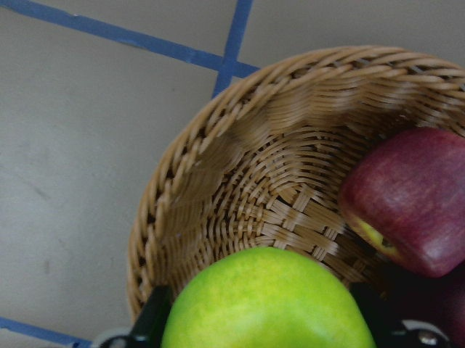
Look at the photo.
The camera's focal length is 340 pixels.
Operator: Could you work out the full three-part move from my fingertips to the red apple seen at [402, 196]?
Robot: The move is 0.073 meters right, 0.045 meters up and 0.016 meters forward.
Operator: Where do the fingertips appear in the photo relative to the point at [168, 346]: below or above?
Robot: In the photo, the fingertips are above the point at [168, 346].
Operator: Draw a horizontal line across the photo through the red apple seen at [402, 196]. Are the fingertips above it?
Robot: No.
